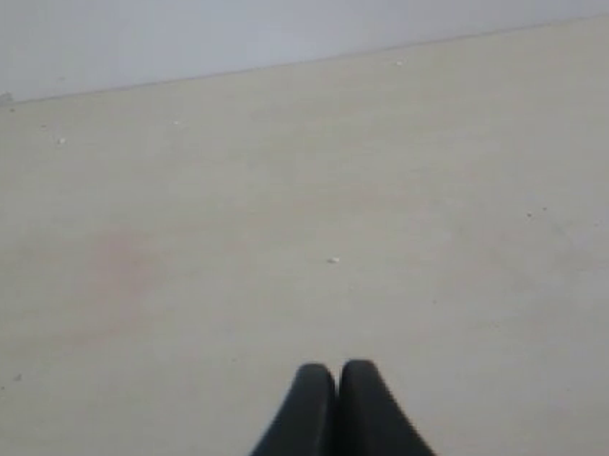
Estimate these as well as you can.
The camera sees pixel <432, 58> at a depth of 667mm.
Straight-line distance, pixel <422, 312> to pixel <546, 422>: 93mm.
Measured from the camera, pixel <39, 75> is 671mm away.
